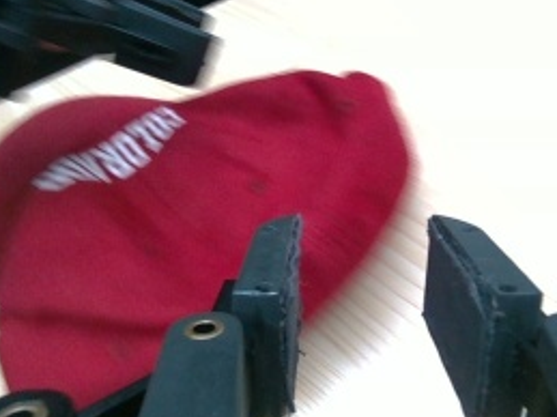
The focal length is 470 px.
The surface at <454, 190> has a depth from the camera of 23.8 cm.
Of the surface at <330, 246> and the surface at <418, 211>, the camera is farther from the surface at <418, 211>.
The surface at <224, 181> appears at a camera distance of 23.6 cm.
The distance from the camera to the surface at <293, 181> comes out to 23.0 cm.
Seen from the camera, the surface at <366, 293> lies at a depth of 20.4 cm.
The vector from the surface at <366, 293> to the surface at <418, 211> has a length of 5.5 cm.
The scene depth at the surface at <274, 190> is 23.0 cm.
